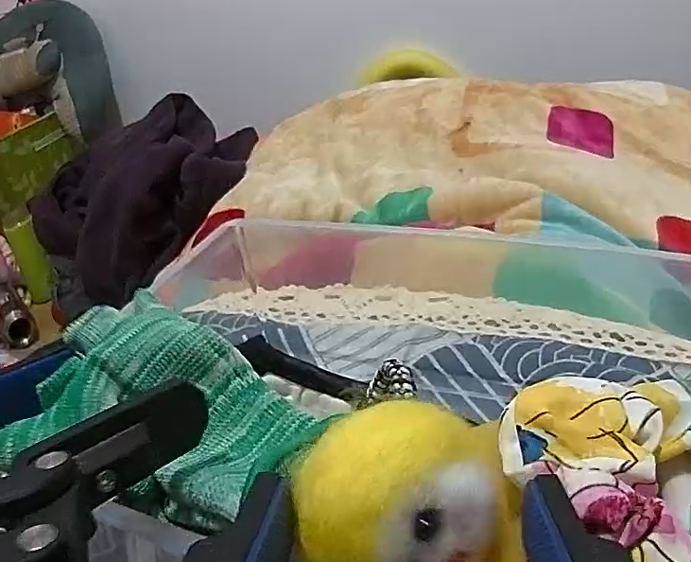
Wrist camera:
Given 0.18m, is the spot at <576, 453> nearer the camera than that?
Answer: Yes
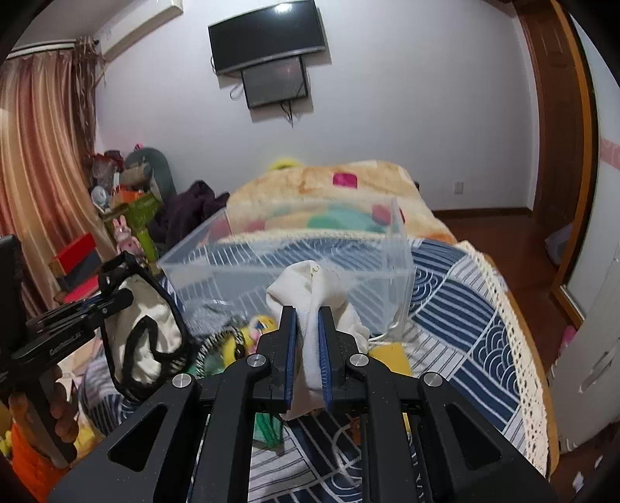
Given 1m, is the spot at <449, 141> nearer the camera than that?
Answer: No
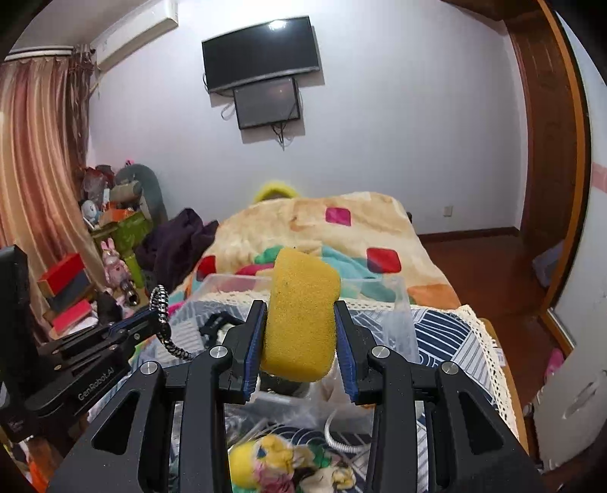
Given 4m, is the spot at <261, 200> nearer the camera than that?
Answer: Yes
